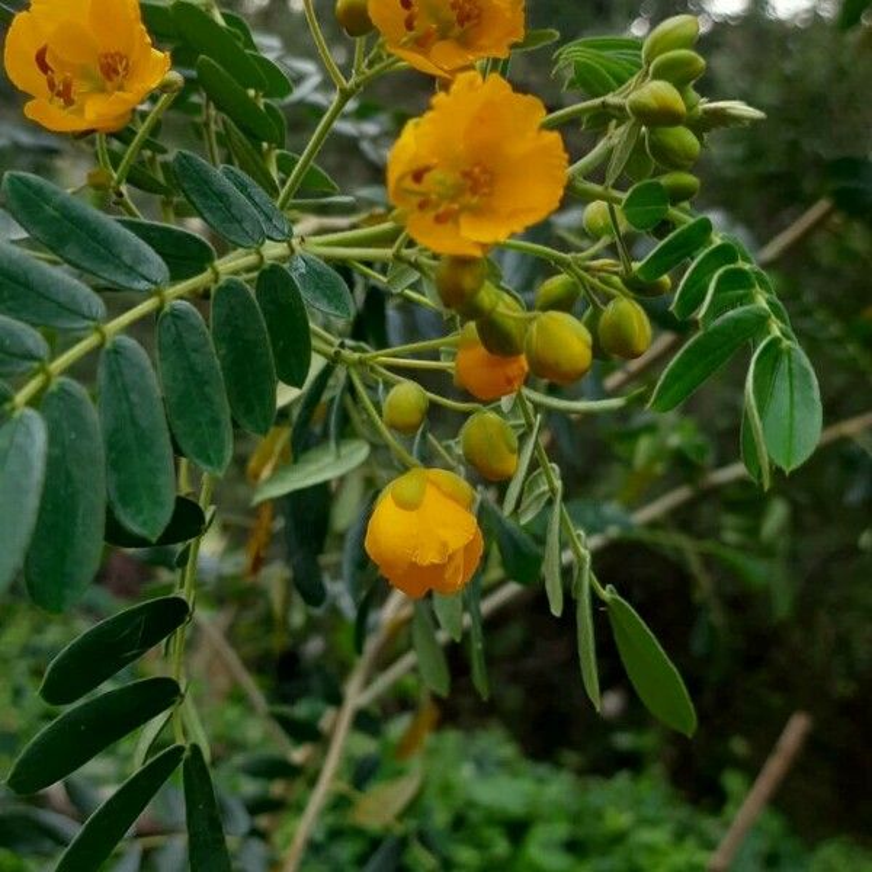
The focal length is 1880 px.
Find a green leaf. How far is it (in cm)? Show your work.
Location: (69, 500)
Endpoints: (60, 611), (77, 384)
Size in pixels = sqrt((77 - 60)^2 + (611 - 384)^2) = 228 px
Actual size: about 3.7 cm
Depth = focal length * actual size / size in pixels = 1880 * 3.7 / 228 = 30.5 cm
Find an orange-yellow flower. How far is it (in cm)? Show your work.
Location: (475, 167)
Endpoints: (409, 231), (542, 105)
Size in pixels = sqrt((542 - 409)^2 + (231 - 105)^2) = 183 px
Actual size: about 3.1 cm
Depth = focal length * actual size / size in pixels = 1880 * 3.1 / 183 = 31.8 cm
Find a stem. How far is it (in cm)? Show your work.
Location: (143, 137)
Endpoints: (115, 185), (173, 92)
Size in pixels = sqrt((173 - 115)^2 + (185 - 92)^2) = 110 px
Actual size: about 2.1 cm
Depth = focal length * actual size / size in pixels = 1880 * 2.1 / 110 = 35.9 cm
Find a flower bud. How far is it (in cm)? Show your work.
Location: (486, 368)
Endpoints: (458, 348), (516, 390)
Size in pixels = sqrt((516 - 458)^2 + (390 - 348)^2) = 72 px
Actual size: about 1.3 cm
Depth = focal length * actual size / size in pixels = 1880 * 1.3 / 72 = 33.9 cm
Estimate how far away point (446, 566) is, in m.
0.348
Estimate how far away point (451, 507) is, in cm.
35.6
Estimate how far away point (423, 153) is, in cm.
31.4
